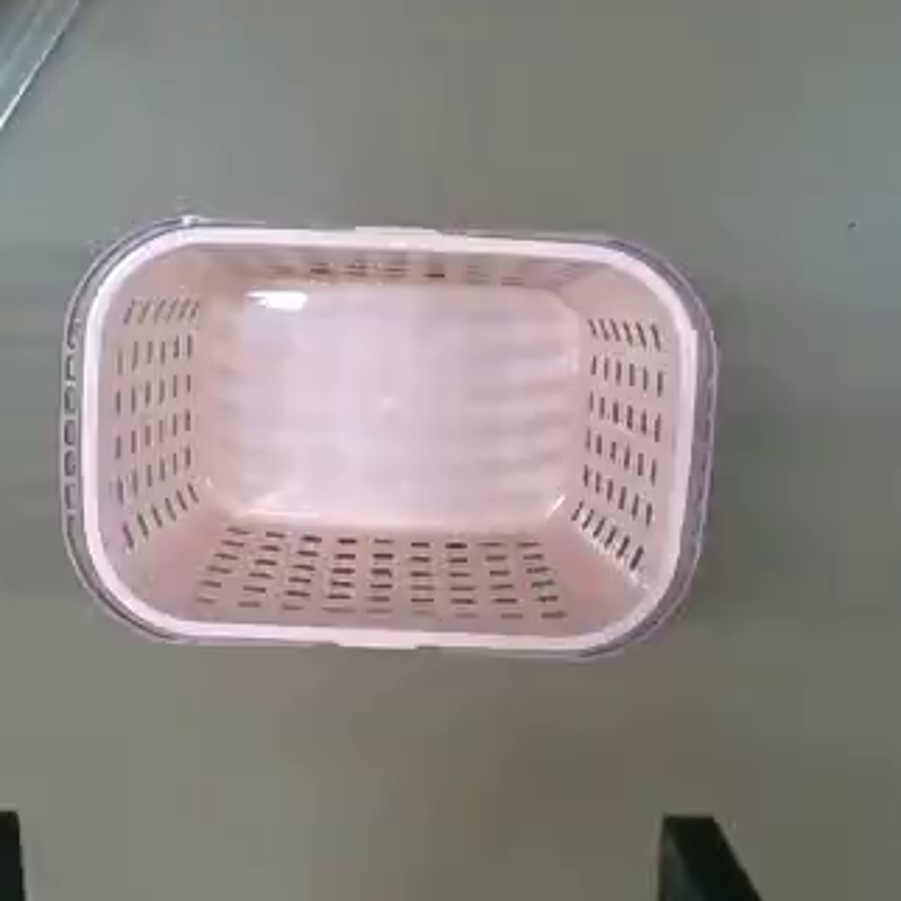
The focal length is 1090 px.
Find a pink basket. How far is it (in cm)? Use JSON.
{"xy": [353, 437], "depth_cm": 67.4}
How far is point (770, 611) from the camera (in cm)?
70.3
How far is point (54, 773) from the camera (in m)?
0.716
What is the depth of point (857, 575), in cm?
69.9
